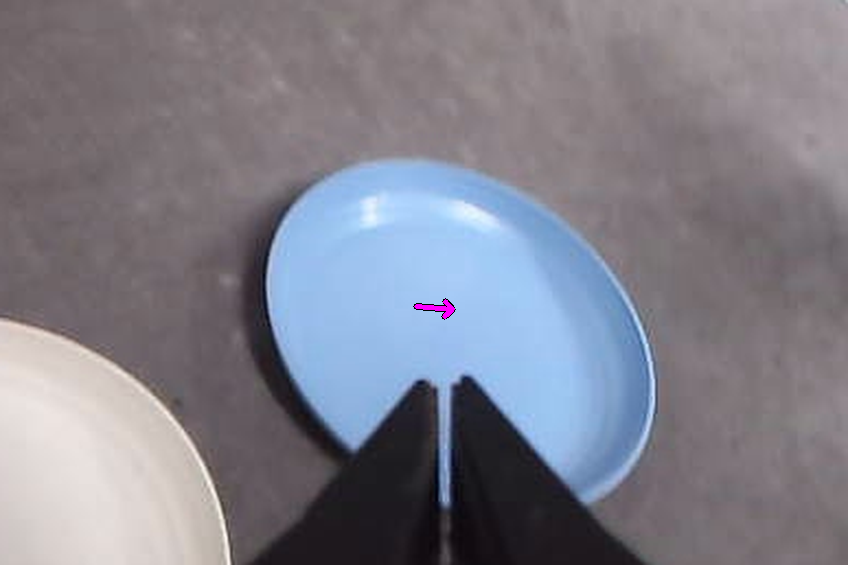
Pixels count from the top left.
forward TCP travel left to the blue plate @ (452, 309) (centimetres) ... 34.4
